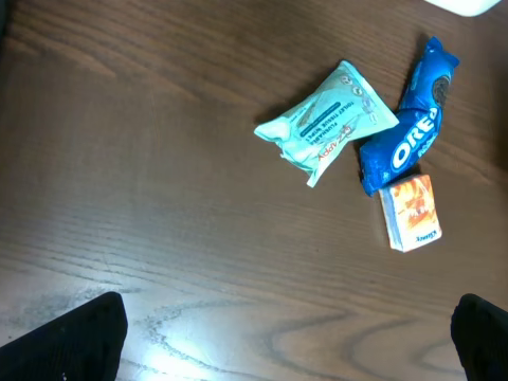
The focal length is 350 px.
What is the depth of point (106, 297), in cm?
8.9
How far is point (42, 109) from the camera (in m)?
0.28
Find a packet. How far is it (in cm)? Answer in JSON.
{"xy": [344, 112], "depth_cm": 32.0}
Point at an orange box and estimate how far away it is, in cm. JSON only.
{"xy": [413, 225], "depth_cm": 36.4}
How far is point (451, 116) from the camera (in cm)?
41.0
